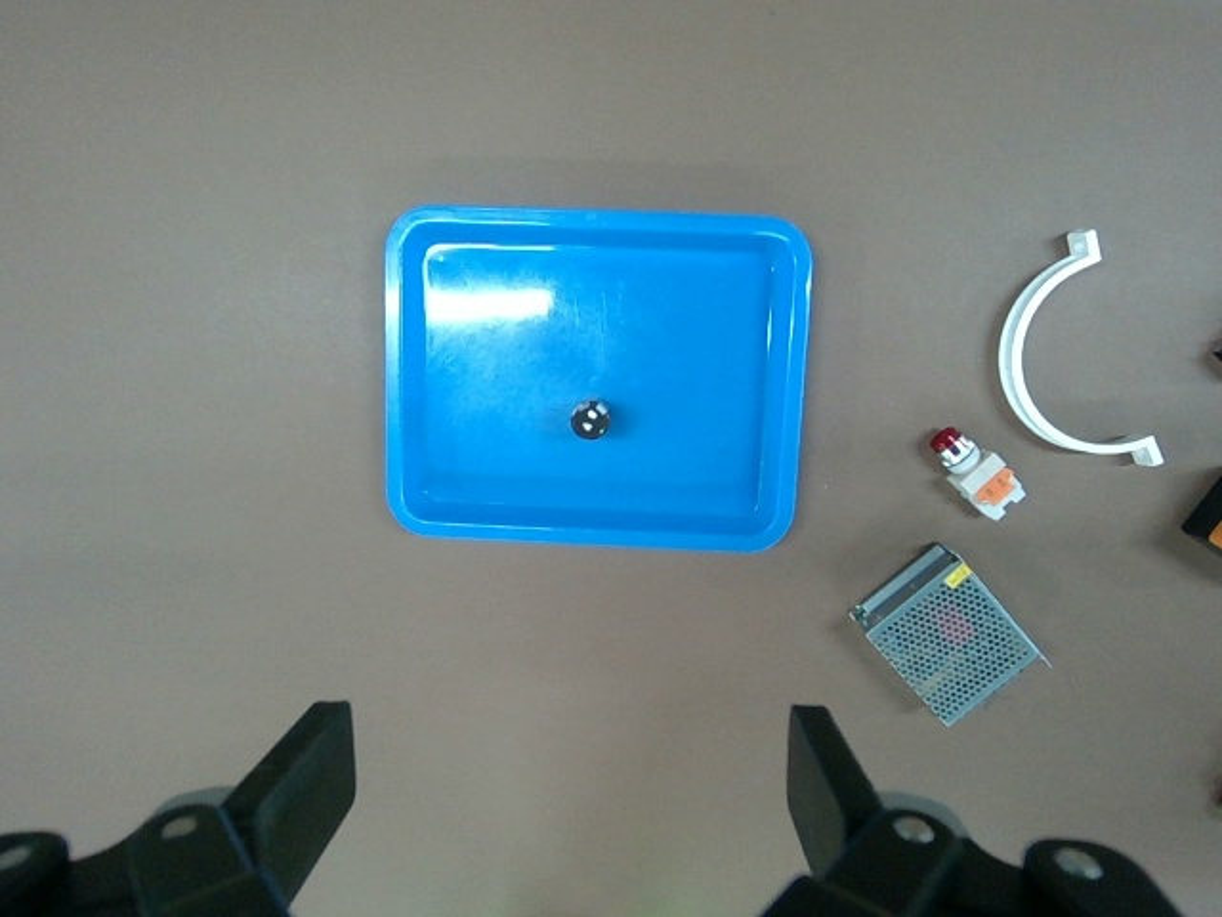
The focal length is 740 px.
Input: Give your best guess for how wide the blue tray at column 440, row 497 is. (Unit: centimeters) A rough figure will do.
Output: I'd estimate 33 cm.
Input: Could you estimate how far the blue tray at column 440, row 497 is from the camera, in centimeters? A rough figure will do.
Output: Close to 63 cm.
